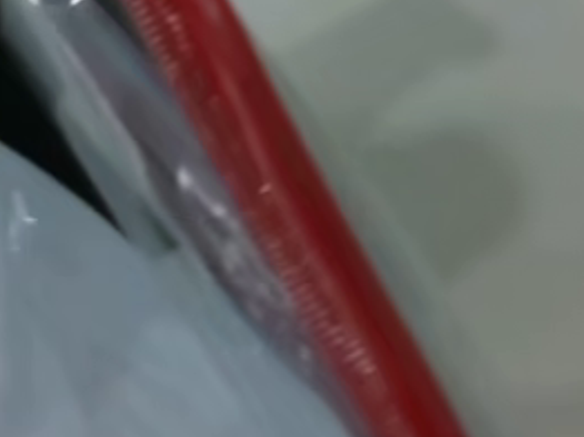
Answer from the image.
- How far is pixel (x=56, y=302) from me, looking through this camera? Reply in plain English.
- I'd say 284 mm.
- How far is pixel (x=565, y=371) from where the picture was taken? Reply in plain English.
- Pixel (x=565, y=371) sits about 256 mm away.
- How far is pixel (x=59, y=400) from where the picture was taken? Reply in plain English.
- Around 273 mm.
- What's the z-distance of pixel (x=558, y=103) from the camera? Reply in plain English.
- I'd estimate 284 mm.
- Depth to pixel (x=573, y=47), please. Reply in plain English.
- Looks like 290 mm.
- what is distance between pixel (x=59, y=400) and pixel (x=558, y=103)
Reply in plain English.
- Best guess: 119 mm.
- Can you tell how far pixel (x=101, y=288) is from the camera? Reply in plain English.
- Depth: 284 mm.
